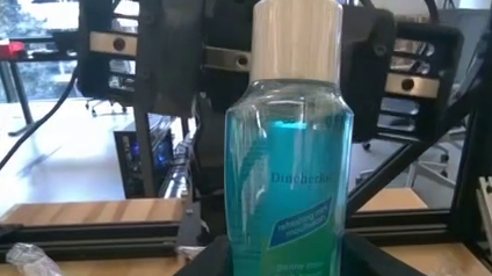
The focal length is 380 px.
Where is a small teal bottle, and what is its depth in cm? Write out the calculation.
Position in the image: (290, 188)
Opposite edges: (224, 172), (347, 180)
Size in the image = √((347 − 224)² + (180 − 172)²) = 123 px
Actual size ≈ 3.1 cm
Depth = focal length × actual size / size in the image = 380 × 3.1 / 123 = 9.6 cm
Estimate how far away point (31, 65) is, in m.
3.925
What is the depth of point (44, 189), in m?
2.729
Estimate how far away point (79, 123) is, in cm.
416.1
